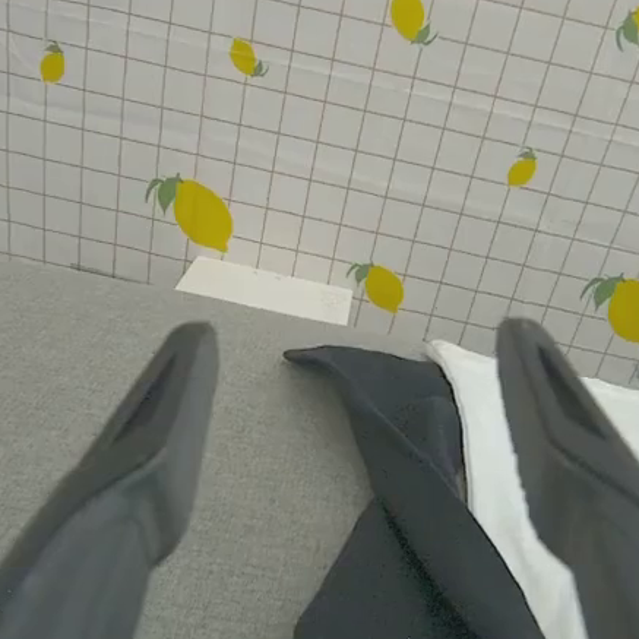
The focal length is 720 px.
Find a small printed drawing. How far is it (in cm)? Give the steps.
Position in the image: (203, 218)
Edge pixels: (160, 178), (228, 240)
Size in pixels = sqrt((228 - 160)**2 + (240 - 178)**2) = 92 px
Physical size ~ 12.3 cm
Depth = focal length * physical size / size in pixels = 720 * 12.3 / 92 = 96.3 cm
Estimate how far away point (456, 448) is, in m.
0.35
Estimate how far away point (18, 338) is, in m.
0.39
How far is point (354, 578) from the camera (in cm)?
27.4
